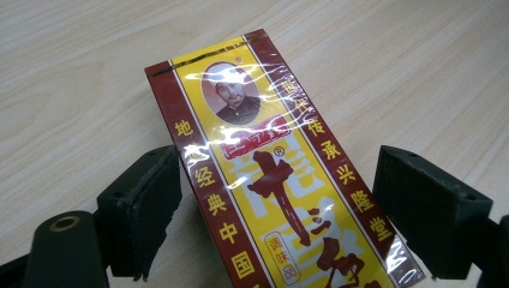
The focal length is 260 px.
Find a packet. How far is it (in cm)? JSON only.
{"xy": [303, 232], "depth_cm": 8.9}
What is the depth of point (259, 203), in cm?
9.3
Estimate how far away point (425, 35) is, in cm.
16.1
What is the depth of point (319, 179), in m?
0.097
